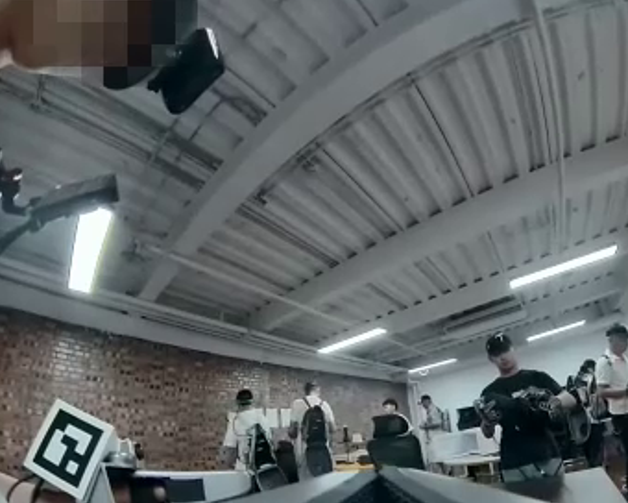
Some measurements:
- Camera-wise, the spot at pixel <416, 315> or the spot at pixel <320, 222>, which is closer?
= spot at pixel <320, 222>
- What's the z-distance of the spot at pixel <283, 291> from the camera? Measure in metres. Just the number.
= 3.7
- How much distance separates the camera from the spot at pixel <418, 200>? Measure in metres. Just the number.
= 2.5
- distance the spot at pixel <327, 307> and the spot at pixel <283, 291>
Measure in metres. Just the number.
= 0.8
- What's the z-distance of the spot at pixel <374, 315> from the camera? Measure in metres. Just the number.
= 4.5
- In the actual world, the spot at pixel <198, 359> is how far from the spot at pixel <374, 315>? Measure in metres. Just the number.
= 2.8
